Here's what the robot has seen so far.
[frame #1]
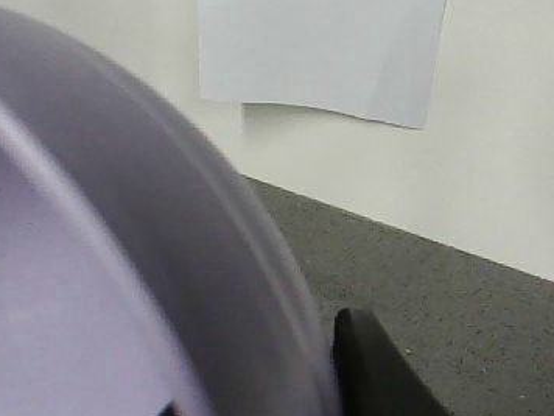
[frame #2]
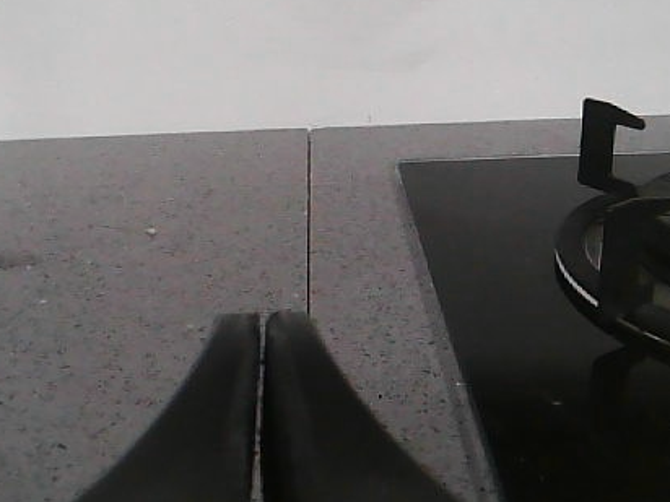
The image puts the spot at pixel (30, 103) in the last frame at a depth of twenty-four inches.
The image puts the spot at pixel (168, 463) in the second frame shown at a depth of three inches.
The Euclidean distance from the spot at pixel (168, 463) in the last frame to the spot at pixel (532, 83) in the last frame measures twenty-three inches.
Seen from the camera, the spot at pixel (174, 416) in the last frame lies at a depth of three inches.
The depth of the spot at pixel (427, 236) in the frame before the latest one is twenty-eight inches.
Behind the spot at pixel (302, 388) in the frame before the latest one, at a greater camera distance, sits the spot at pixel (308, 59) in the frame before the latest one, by twenty-three inches.
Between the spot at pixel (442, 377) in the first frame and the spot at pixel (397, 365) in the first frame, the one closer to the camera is the spot at pixel (397, 365) in the first frame.
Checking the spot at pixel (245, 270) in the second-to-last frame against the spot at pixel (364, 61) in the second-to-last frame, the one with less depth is the spot at pixel (245, 270) in the second-to-last frame.
